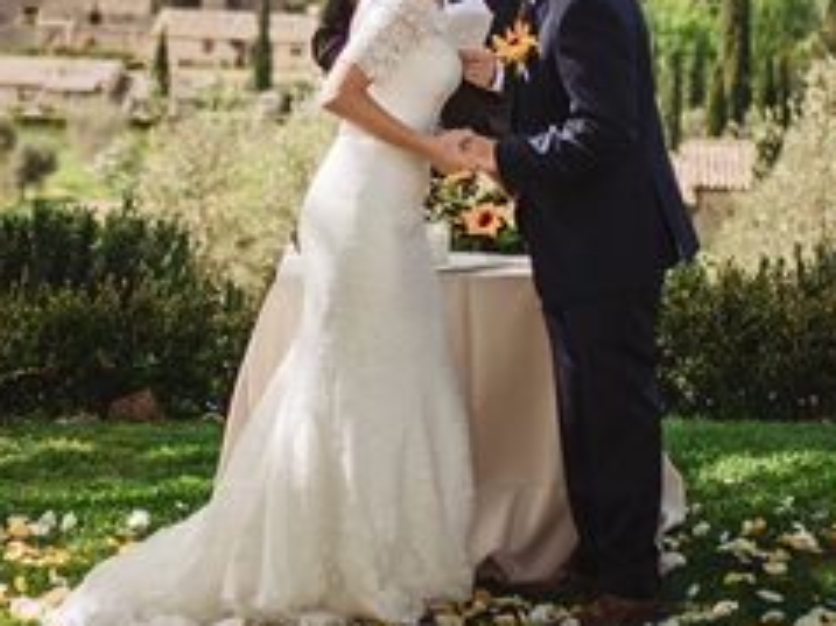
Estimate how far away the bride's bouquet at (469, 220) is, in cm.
849.2
